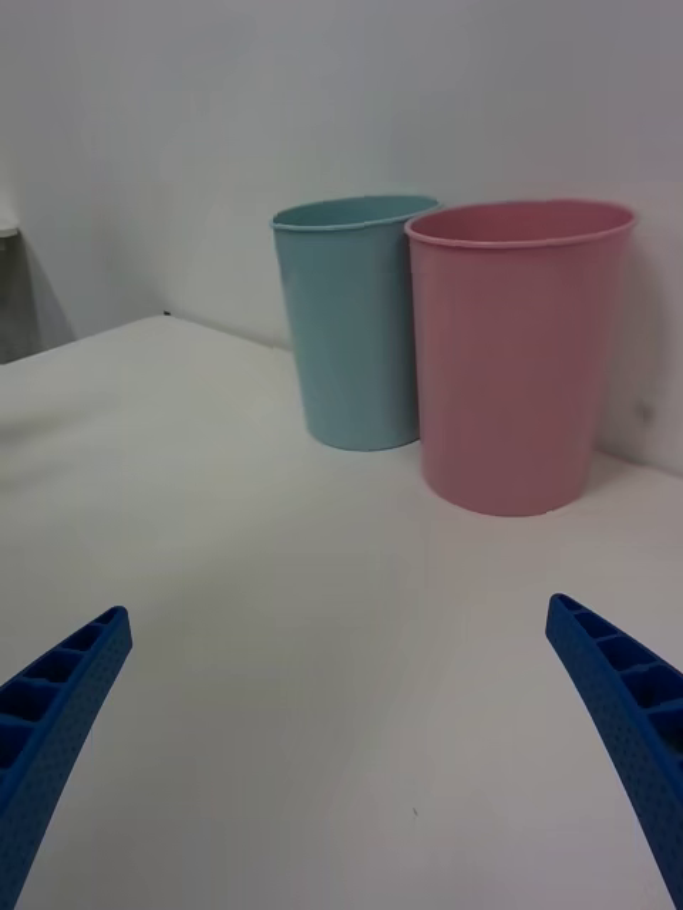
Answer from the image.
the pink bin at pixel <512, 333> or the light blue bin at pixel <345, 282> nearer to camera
The pink bin.

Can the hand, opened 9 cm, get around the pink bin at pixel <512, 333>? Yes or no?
No.

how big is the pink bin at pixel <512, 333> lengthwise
About 26.5 cm.

